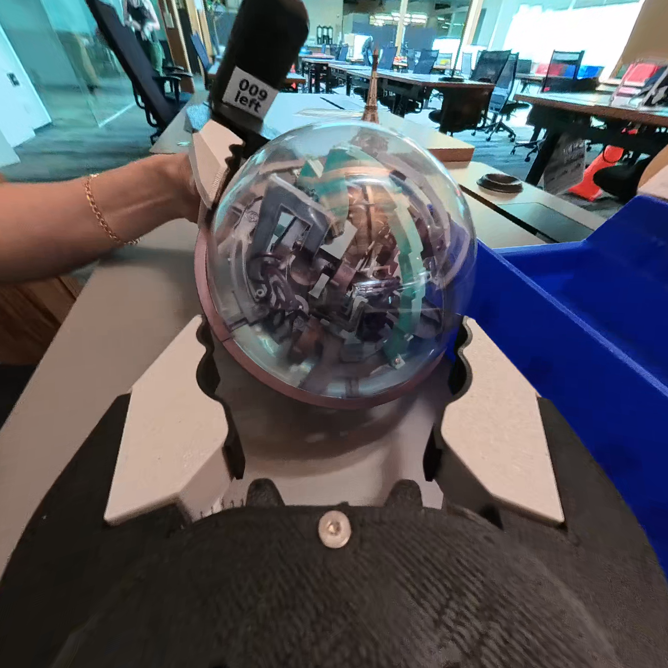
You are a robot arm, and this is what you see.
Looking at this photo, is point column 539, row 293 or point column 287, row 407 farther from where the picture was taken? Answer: point column 287, row 407
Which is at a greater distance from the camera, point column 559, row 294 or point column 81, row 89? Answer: point column 81, row 89
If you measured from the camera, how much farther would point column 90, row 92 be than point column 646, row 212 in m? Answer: 3.738 meters
